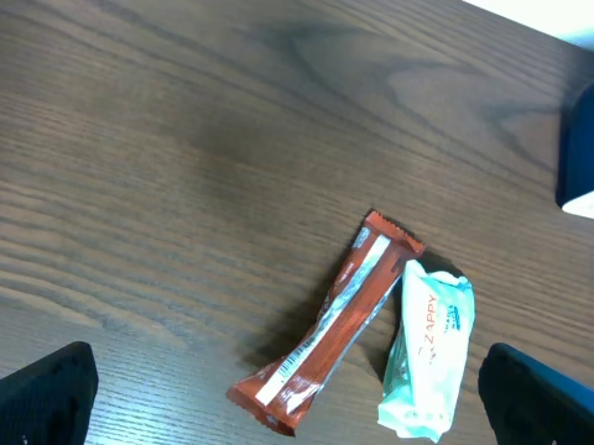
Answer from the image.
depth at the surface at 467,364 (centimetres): 32.3
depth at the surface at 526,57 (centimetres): 37.8
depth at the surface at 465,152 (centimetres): 35.0
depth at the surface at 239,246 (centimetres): 29.8
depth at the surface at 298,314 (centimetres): 30.1
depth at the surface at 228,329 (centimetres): 28.8
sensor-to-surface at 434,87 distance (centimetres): 35.2
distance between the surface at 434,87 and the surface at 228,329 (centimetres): 26.7
